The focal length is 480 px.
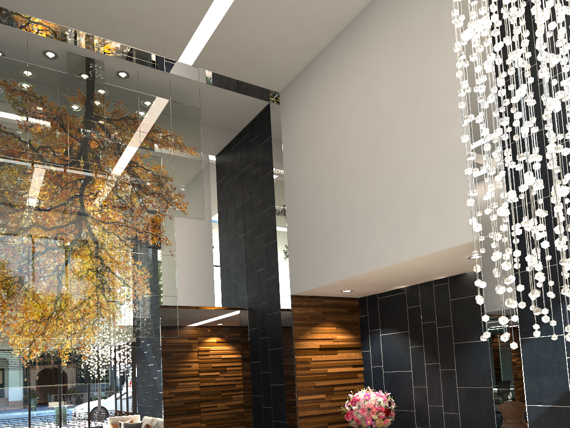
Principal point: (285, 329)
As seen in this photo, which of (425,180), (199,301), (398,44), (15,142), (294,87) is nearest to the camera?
(425,180)

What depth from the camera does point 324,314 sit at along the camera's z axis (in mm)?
7358

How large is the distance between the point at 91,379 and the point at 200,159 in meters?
3.49

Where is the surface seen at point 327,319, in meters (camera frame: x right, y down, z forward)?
(0.66, -0.15, 7.39)

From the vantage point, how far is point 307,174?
22.1 ft

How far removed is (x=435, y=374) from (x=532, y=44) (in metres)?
3.86

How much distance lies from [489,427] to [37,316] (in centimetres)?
555

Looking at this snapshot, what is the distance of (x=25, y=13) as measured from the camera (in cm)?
552

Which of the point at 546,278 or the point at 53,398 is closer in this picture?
the point at 546,278

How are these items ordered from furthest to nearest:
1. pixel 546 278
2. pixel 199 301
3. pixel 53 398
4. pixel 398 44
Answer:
1. pixel 199 301
2. pixel 53 398
3. pixel 398 44
4. pixel 546 278

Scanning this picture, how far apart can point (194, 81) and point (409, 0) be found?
323 centimetres

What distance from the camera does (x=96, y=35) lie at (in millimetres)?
5943

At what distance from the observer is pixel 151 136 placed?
6660mm

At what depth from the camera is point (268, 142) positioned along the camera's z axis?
7.66 metres

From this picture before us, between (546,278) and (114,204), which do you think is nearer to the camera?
(546,278)

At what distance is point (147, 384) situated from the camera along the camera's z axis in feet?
23.6

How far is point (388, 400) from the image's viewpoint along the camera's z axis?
7192 millimetres

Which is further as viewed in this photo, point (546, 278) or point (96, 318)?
point (96, 318)

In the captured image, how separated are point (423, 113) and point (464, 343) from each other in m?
2.77

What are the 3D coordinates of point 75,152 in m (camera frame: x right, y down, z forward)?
(-2.66, -2.24, 6.10)

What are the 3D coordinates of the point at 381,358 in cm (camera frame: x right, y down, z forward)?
(147, 44, 731)

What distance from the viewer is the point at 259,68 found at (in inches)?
266

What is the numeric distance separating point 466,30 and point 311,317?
3992 mm
